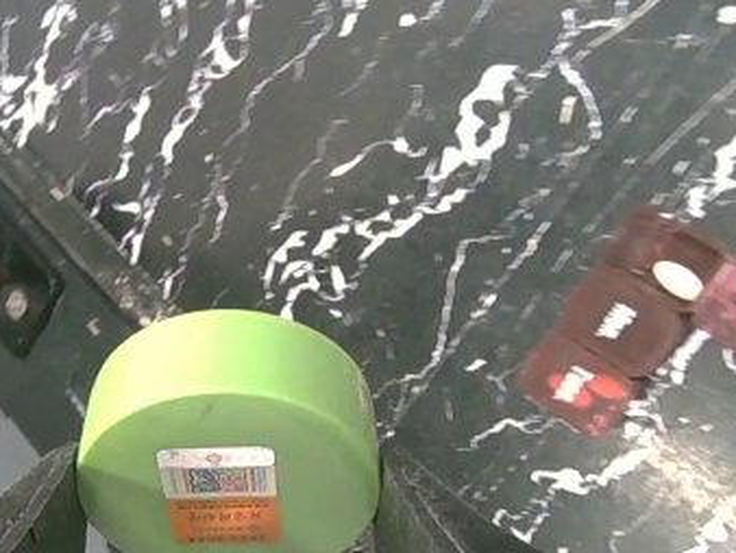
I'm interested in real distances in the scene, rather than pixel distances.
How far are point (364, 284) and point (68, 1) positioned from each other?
29.1cm

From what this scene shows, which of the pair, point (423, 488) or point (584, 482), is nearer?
point (423, 488)

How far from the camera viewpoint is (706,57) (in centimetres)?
35.1

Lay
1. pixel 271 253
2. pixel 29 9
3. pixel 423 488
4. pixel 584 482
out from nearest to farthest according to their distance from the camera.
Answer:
1. pixel 423 488
2. pixel 584 482
3. pixel 271 253
4. pixel 29 9

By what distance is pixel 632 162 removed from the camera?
0.362m

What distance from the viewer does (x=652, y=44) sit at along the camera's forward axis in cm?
36.1

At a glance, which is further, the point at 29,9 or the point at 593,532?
the point at 29,9

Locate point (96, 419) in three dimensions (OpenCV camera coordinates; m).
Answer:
(-0.041, 0.022, 0.126)

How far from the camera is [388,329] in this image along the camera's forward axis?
1.360 ft

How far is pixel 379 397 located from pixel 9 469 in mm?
304

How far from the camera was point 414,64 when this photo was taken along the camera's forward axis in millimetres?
414

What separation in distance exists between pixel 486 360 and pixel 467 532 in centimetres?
28.9

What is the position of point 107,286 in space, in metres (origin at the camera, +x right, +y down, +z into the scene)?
(-0.163, 0.006, 0.521)

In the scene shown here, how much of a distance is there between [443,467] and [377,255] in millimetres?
104

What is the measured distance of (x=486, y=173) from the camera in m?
0.394

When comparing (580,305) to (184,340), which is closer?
(184,340)

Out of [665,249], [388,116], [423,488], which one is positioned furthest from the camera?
[388,116]

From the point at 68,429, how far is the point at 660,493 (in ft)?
1.176

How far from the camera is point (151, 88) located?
50.3cm

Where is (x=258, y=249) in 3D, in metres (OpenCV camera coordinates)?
(-0.059, -0.014, 0.458)

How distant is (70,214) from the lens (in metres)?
0.539

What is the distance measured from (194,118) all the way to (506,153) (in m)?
0.187

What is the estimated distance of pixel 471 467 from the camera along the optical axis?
0.389 metres
